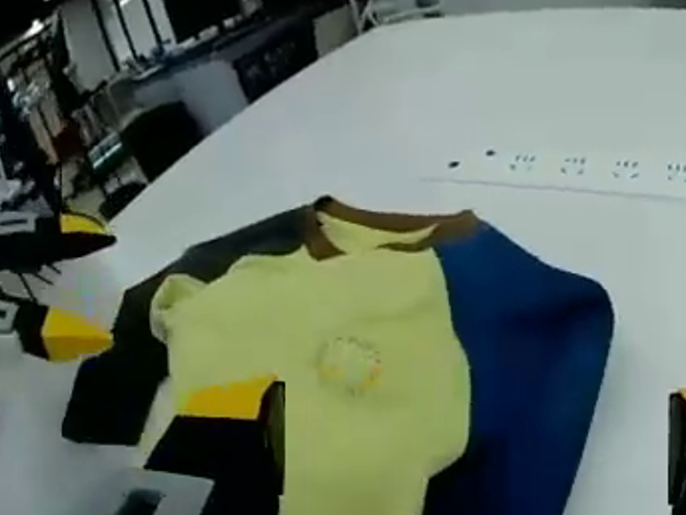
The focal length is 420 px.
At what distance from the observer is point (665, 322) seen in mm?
168

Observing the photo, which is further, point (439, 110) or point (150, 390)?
point (439, 110)

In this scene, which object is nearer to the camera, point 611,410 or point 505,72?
point 611,410

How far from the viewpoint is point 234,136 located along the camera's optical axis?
0.620 m

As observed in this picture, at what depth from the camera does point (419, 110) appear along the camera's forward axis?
17.94 inches

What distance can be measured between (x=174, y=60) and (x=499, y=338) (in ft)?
8.423

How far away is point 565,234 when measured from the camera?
9.45 inches

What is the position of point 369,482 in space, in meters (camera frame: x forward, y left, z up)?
(0.148, -0.005, -0.087)

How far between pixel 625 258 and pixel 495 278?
81 millimetres

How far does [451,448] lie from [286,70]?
2.258m

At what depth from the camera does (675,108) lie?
0.944ft

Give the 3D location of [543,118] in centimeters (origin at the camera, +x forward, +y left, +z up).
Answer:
(35.1, -18.7, 13.2)

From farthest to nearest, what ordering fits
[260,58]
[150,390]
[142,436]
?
[260,58] → [150,390] → [142,436]

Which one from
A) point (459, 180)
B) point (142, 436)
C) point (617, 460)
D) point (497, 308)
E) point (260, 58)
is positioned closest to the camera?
point (617, 460)

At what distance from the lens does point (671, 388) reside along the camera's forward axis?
0.145m

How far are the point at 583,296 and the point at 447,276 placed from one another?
0.276 feet

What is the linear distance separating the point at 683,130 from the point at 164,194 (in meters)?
0.617

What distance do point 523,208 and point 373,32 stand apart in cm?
78.8

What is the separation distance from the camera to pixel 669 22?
453mm

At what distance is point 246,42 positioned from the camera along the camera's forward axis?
1.911m

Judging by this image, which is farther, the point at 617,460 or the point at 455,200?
the point at 455,200

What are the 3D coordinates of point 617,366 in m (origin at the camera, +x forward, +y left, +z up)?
(0.167, -0.126, -0.058)

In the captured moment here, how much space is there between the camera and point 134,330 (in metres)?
0.333
